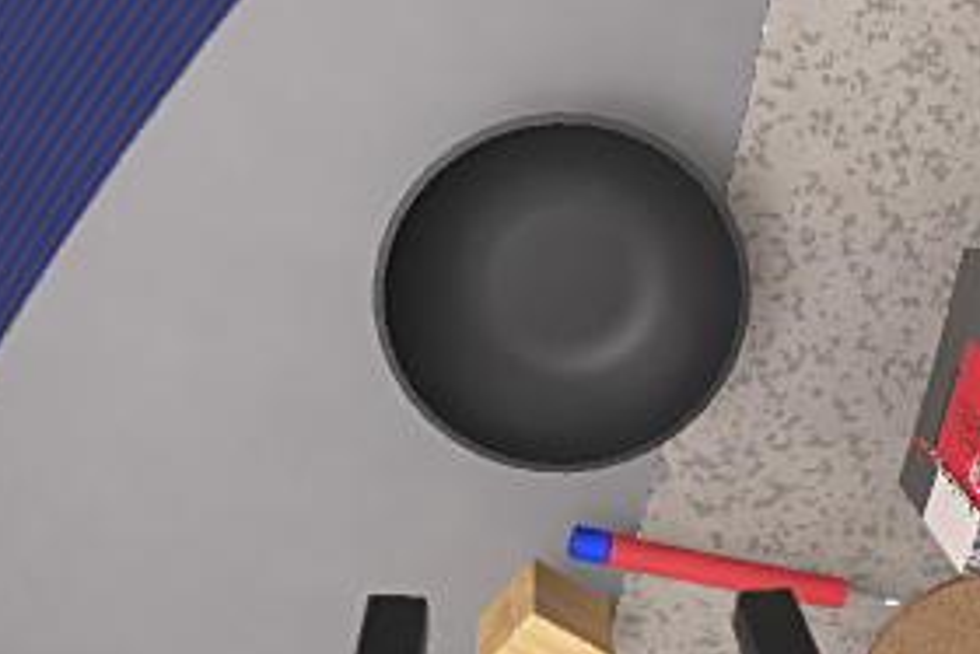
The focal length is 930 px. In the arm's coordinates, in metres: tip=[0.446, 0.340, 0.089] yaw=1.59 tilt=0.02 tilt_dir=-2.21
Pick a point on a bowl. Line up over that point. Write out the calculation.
Bowl: pixel (561, 292)
Going straight down, the gripper lands at: (558, 290)
Offset right in the image: about 0.001 m
Offset up in the image: about 0.000 m
Image right, in the arm's axes = (cos(yaw), sin(yaw)) = (cos(1.59), sin(1.59)) = (-0.019, 1.000)
Image up, in the arm's axes = (-sin(yaw), cos(yaw)) = (-1.000, -0.019)
Move = offset right * image right + offset up * image up = 0.001 * (-0.019, 1.000) + 0.000 * (-1.000, -0.019) = (0.000, 0.001) m
Target = tip + move = (0.446, 0.340) + (0.000, 0.001) = (0.446, 0.341) m
Length of the move = sqrt(0.000^2 + 0.001^2) = 0.001 m
Already lined up (within 0.02 m)? 0.001 < 0.02, so yes
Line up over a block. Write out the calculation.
Block: pixel (544, 638)
Going straight down, the gripper lands at: (558, 290)
Offset right in the image: about -0.003 m
Offset up in the image: about -0.115 m
Image right, in the arm's axes = (cos(yaw), sin(yaw)) = (cos(1.59), sin(1.59)) = (-0.019, 1.000)
Image up, in the arm's axes = (-sin(yaw), cos(yaw)) = (-1.000, -0.019)
Move = offset right * image right + offset up * image up = -0.003 * (-0.019, 1.000) + (-0.115) * (-1.000, -0.019) = (0.115, -0.001) m
Target = tip + move = (0.446, 0.340) + (0.115, -0.001) = (0.561, 0.339) m
Length of the move = sqrt(0.115^2 + (-0.001)^2) = 0.115 m
Already lined up (within 0.02 m)? 0.115 >= 0.02, so no
